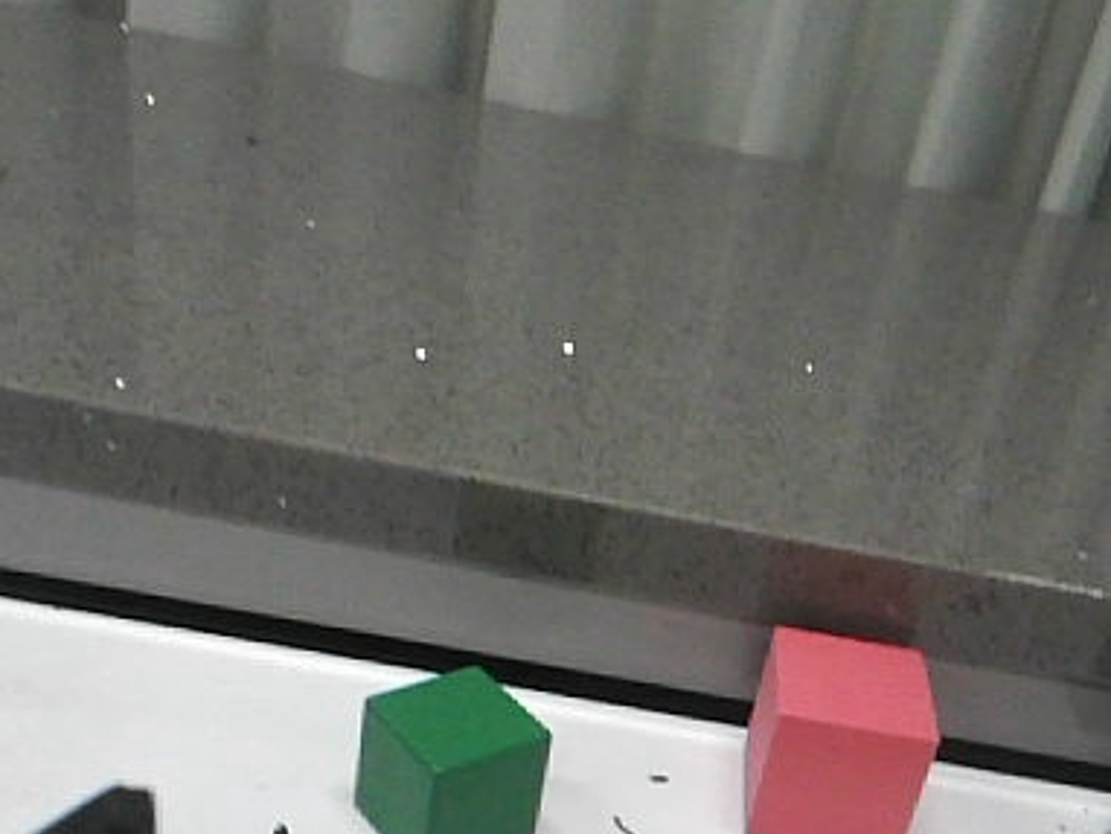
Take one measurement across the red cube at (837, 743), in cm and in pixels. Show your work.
True span ≈ 6.7 cm
Edges: (752, 729), (933, 760)
Span in the image = √((933 - 752)² + (760 - 729)²) = 184 px
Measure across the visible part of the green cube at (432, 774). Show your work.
True span ≈ 7.4 cm
Edges: (359, 803), (546, 731)
Span in the image = √((546 - 359)² + (803 - 731)²) = 200 px
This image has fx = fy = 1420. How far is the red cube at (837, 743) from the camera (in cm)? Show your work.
Depth = focal length × true span / span in the image = 1420 × 6.7 / 184 = 51.7 cm
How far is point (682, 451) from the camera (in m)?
0.60
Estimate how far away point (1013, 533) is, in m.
0.59
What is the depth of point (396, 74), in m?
1.12
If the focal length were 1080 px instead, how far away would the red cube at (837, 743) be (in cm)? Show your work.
Depth = focal length × true span / span in the image = 1080 × 6.7 / 184 = 39.3 cm
